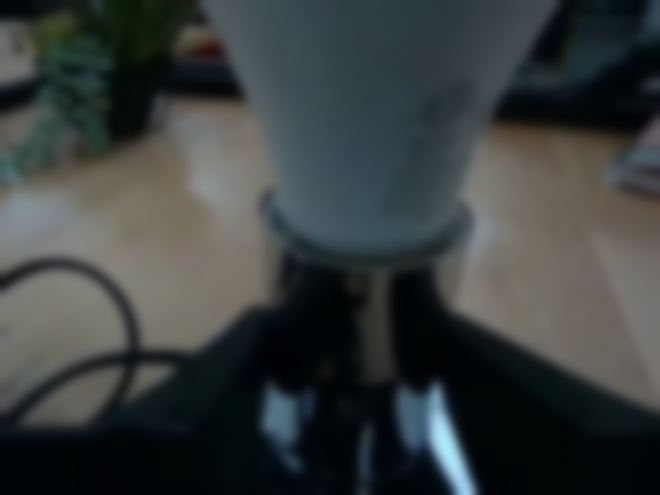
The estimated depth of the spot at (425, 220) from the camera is 8.0 cm.
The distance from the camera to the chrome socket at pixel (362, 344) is 8.6 cm.
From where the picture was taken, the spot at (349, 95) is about 6.1 cm away.
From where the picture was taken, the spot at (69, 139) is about 33.0 cm away.
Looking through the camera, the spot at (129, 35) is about 28.9 cm away.
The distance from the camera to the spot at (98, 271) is 19.1 cm.
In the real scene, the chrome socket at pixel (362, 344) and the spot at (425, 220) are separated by 2.7 cm, point to point.
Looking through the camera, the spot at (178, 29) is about 31.2 cm away.
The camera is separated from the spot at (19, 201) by 24.7 cm.
